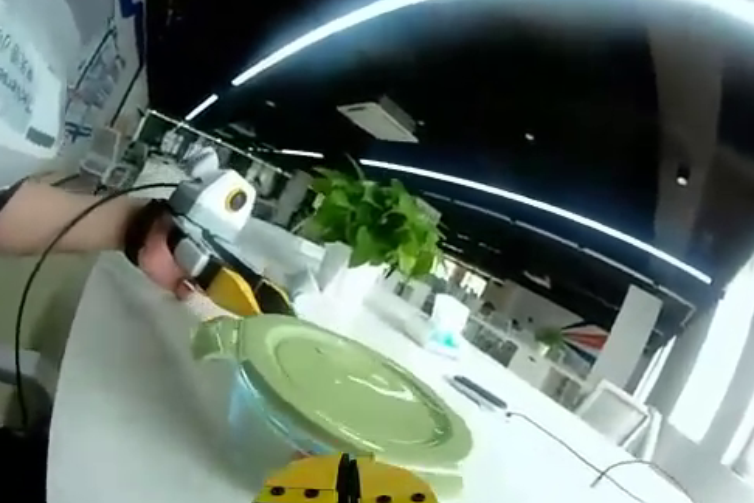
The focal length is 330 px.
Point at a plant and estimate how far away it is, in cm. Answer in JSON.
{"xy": [388, 227], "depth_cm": 69.5}
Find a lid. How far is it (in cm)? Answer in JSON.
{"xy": [343, 391], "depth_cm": 19.5}
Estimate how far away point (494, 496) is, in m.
0.268
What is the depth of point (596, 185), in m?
2.663
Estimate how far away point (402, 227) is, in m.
0.691
